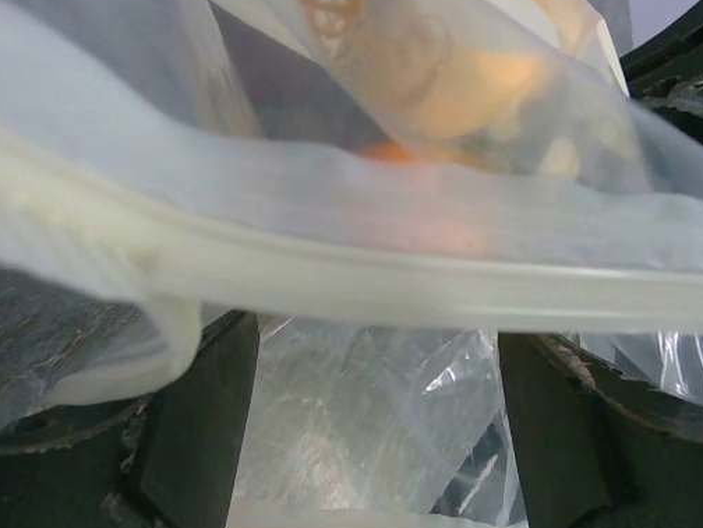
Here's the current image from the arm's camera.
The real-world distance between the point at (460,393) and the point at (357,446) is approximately 8.6 cm.
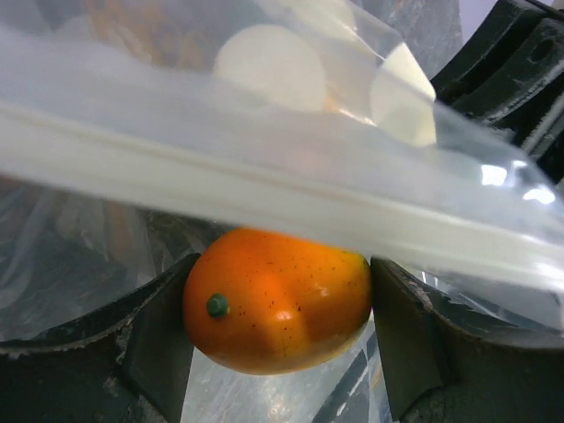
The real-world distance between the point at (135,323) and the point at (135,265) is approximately 8.4 cm.
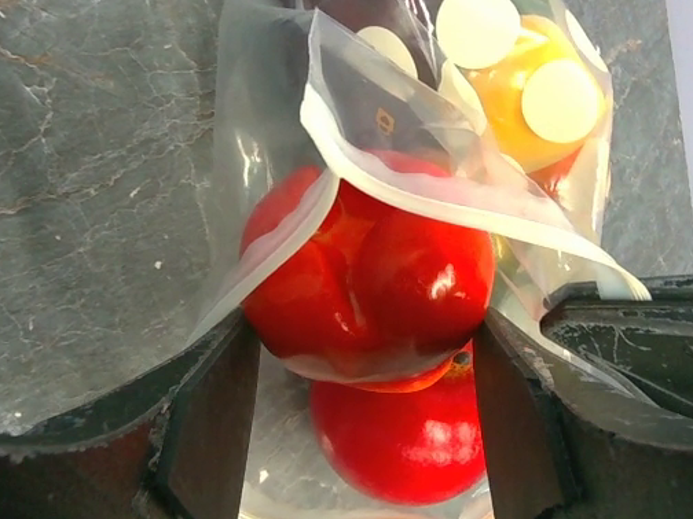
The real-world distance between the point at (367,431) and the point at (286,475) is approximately 6.5 cm.
